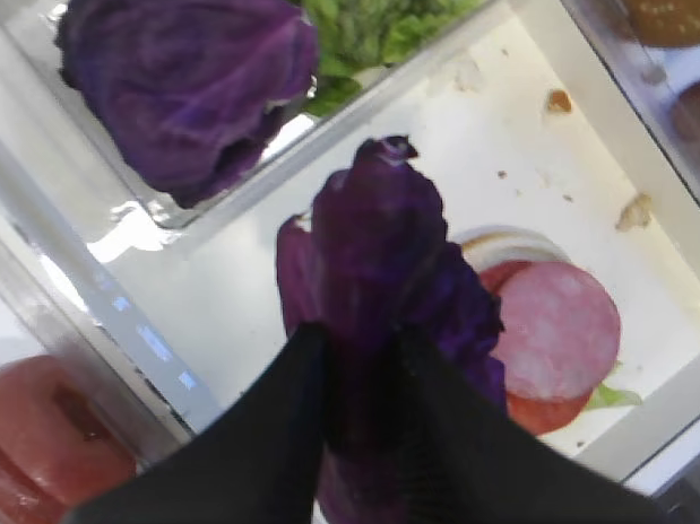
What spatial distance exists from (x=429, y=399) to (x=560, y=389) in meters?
0.171

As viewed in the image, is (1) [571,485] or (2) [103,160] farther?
(2) [103,160]

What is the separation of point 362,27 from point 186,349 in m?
0.170

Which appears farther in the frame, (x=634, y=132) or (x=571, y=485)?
(x=634, y=132)

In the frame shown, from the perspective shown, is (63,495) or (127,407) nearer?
(63,495)

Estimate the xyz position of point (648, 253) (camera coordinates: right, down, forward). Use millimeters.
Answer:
(155, -5, 289)

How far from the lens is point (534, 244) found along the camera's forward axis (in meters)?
0.268

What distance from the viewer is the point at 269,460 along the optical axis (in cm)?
6.9

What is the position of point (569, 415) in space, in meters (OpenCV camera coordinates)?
(0.096, 0.067, 0.247)

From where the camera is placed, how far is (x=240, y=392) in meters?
0.275

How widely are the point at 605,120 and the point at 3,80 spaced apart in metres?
0.283

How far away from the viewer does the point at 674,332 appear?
0.969 feet

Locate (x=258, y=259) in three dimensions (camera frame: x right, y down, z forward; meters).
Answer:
(-0.044, -0.001, 0.267)

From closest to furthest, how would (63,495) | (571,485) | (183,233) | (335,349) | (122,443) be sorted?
(571,485), (335,349), (63,495), (122,443), (183,233)

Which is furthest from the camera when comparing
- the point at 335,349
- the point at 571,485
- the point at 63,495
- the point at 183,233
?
the point at 183,233

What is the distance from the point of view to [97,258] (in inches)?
10.22

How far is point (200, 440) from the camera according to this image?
75 millimetres

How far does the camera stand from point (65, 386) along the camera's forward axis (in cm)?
23.6

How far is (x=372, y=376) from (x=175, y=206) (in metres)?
0.181

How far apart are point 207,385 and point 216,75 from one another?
0.475 ft

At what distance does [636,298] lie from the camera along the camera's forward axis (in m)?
0.291

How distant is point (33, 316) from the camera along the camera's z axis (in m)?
0.261

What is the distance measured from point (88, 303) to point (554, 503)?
0.247m
